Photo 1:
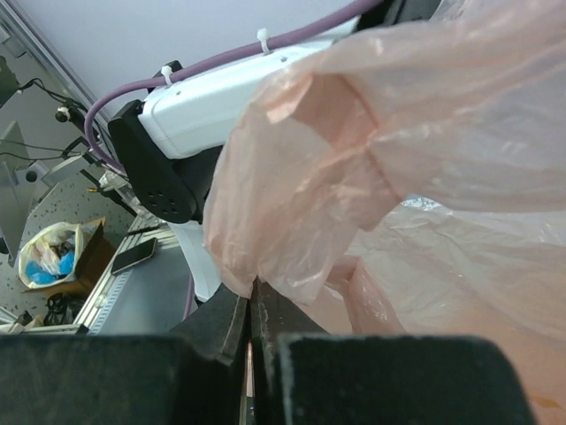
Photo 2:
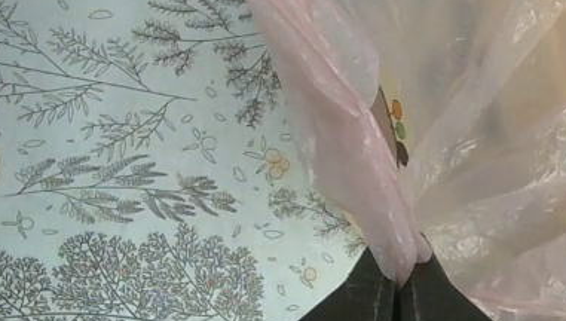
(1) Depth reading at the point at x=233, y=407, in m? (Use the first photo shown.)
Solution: In camera coordinates, the point at x=233, y=407 has a depth of 0.063 metres.
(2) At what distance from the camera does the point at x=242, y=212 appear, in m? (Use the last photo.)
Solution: Measured from the camera, the point at x=242, y=212 is 0.371 metres away.
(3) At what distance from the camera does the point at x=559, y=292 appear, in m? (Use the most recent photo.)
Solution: The point at x=559, y=292 sits 0.160 metres from the camera.
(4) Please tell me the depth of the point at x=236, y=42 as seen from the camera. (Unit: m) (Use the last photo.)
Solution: The range from the camera to the point at x=236, y=42 is 0.384 metres.
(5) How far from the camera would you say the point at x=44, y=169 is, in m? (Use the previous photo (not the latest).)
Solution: The distance from the camera to the point at x=44, y=169 is 0.876 metres.
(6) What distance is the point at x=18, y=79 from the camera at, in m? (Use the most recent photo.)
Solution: The point at x=18, y=79 appears at a camera distance of 0.348 metres.
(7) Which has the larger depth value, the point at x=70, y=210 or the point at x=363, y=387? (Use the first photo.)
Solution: Of the point at x=70, y=210 and the point at x=363, y=387, the one with the larger depth is the point at x=70, y=210.
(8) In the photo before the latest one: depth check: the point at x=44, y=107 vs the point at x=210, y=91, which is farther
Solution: Comparing the point at x=44, y=107 with the point at x=210, y=91, the object at greater depth is the point at x=44, y=107.
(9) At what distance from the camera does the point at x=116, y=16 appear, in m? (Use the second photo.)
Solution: Looking through the camera, the point at x=116, y=16 is about 0.366 metres away.
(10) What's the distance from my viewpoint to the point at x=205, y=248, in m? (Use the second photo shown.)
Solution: From where the picture was taken, the point at x=205, y=248 is about 0.362 metres away.
